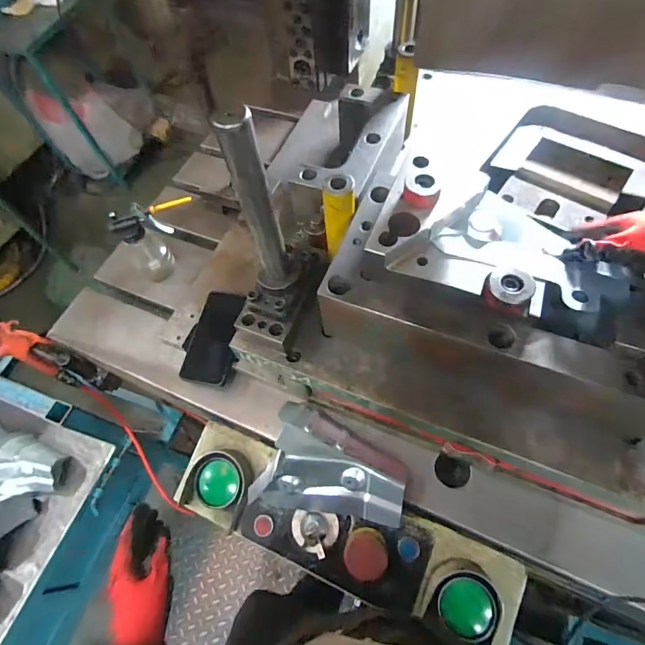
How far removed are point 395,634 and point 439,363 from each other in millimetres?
292

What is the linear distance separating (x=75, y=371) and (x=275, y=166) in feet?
1.97

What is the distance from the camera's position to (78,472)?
1.02 metres

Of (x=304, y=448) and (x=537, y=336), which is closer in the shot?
(x=537, y=336)

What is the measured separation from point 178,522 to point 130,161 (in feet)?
7.19

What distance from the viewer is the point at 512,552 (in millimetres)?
529

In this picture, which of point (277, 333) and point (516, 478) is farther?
point (516, 478)

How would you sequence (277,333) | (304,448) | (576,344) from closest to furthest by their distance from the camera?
(576,344) → (277,333) → (304,448)

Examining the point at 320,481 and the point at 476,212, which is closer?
the point at 476,212

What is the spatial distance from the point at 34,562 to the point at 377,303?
107.2 centimetres

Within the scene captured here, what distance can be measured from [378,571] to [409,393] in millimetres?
238

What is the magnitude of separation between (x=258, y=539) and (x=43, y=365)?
54.5 centimetres

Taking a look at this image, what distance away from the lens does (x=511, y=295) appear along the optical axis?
1.245 feet

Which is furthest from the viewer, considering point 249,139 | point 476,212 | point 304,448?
point 304,448

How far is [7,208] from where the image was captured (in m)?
2.16

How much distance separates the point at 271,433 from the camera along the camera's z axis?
0.62 metres

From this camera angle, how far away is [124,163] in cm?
247.6

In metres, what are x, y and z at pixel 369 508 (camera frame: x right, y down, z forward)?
(0.064, 0.257, 0.543)

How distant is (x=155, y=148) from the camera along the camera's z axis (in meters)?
2.45

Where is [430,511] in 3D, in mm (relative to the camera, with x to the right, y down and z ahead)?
(152, 268, 556)

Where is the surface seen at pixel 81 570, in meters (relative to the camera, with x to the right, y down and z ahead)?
(-0.539, 0.553, 0.871)

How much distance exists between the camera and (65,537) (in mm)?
801

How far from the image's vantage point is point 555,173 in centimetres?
69.8
